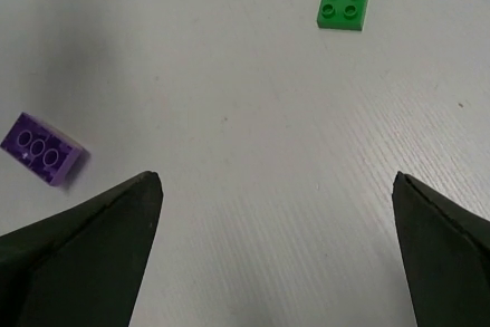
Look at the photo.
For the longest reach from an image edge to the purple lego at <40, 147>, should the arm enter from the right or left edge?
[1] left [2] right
[2] right
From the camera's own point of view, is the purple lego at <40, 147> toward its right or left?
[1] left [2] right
[1] left
